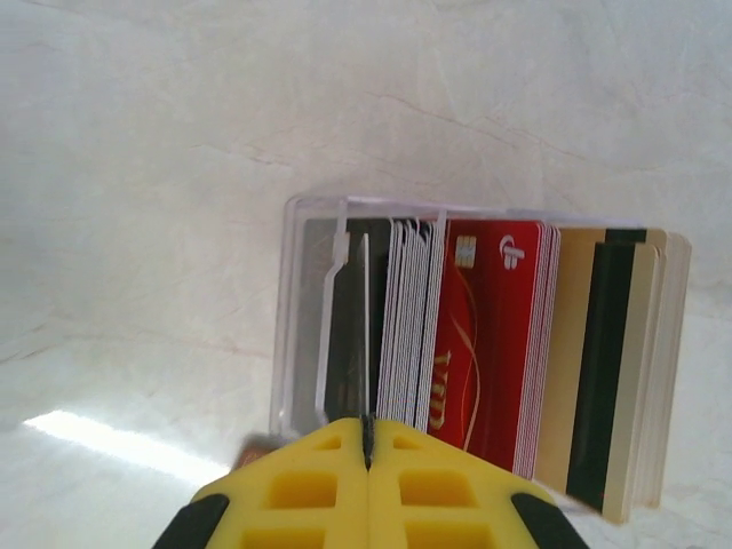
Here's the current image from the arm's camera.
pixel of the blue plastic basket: not visible
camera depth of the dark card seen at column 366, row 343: 5.6 in
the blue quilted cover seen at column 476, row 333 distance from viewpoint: not in frame
